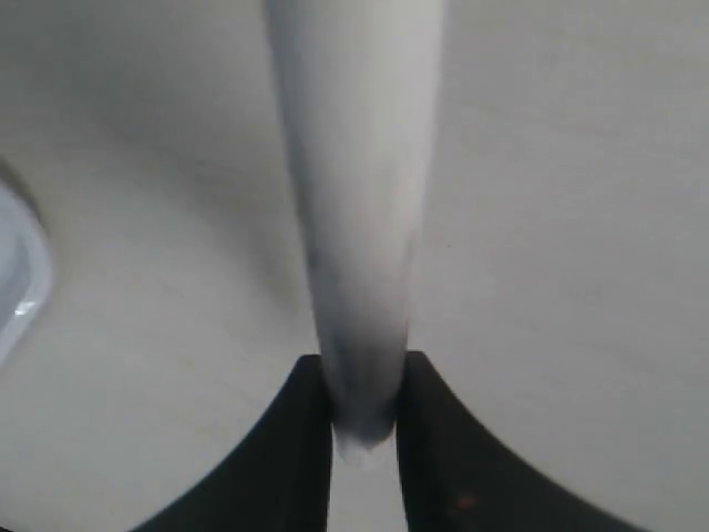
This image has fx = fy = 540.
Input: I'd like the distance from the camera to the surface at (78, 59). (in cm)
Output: 16.2 cm
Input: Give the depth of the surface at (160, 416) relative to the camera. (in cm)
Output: 22.2 cm
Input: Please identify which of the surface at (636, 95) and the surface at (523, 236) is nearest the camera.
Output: the surface at (636, 95)
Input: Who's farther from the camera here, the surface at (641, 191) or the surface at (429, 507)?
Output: the surface at (641, 191)
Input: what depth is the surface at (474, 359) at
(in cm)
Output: 16.9 cm
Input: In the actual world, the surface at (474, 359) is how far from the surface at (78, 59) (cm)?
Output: 14.9 cm
